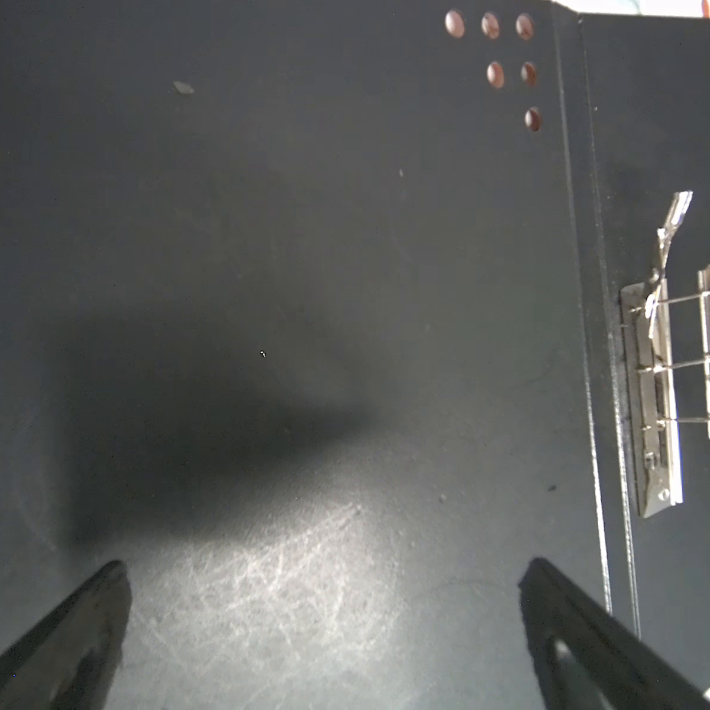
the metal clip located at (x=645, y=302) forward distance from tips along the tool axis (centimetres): 11
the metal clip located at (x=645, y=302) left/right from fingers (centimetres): right: 15
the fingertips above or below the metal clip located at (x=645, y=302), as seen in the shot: below
